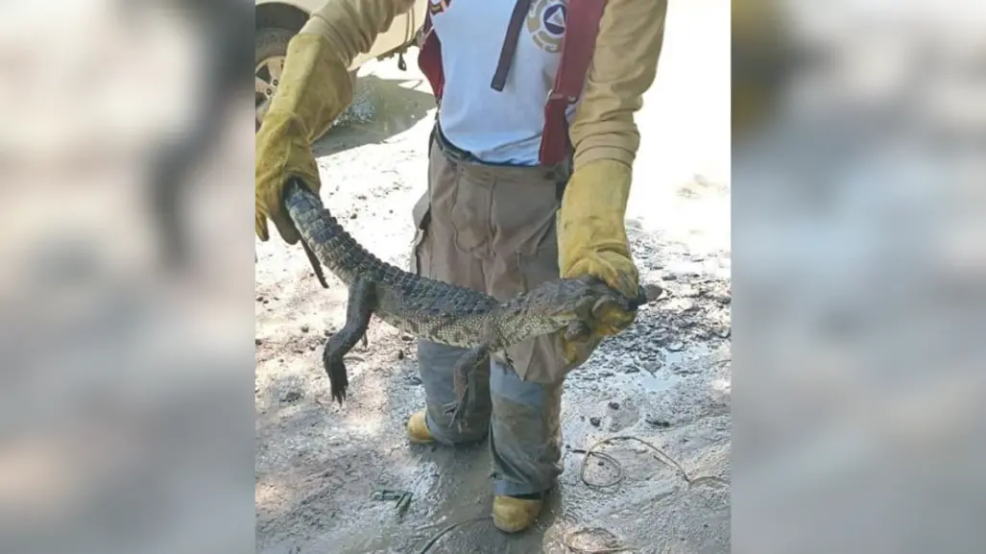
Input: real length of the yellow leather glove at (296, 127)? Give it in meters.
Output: Looks like 0.46 m.
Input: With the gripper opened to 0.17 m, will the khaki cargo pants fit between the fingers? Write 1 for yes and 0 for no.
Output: 0
